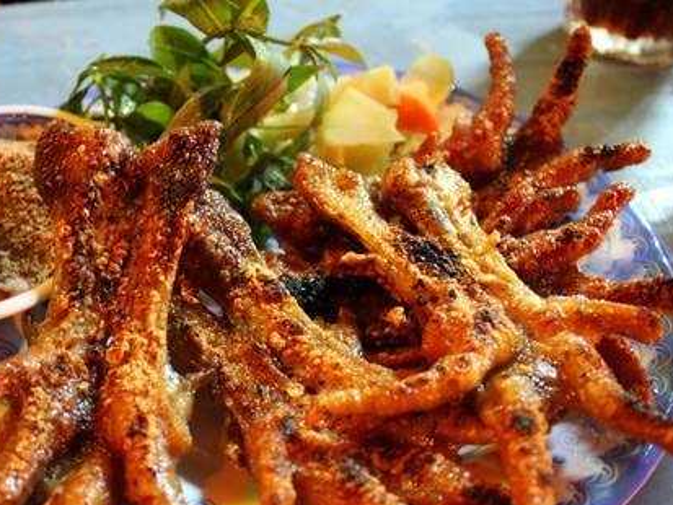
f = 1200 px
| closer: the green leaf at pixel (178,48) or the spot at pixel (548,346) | spot at pixel (548,346) |
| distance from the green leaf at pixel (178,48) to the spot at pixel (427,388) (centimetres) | 20.7 |
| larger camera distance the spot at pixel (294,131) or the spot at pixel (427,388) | spot at pixel (294,131) |
